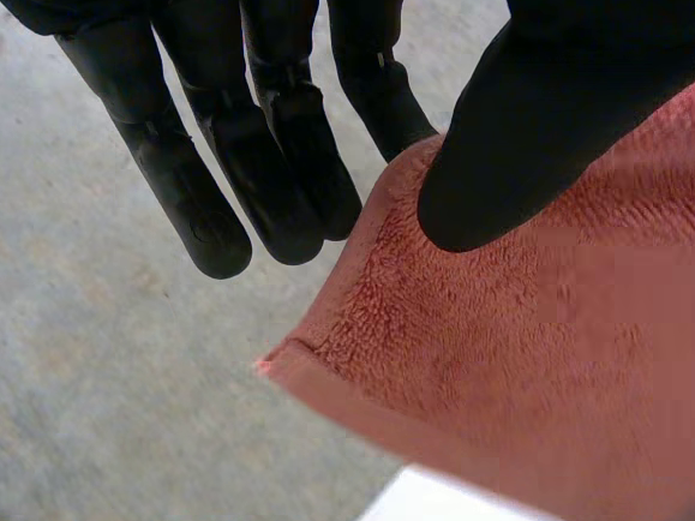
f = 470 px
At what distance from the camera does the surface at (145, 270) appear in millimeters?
603 mm
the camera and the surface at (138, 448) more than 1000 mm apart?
no
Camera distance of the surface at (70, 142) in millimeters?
613 mm
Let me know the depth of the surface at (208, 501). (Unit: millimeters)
572 mm
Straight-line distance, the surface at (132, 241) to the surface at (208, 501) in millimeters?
340 mm
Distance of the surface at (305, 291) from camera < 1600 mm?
yes
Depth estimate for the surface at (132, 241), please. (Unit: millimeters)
606 mm
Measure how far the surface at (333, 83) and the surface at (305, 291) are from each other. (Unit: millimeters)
298 mm
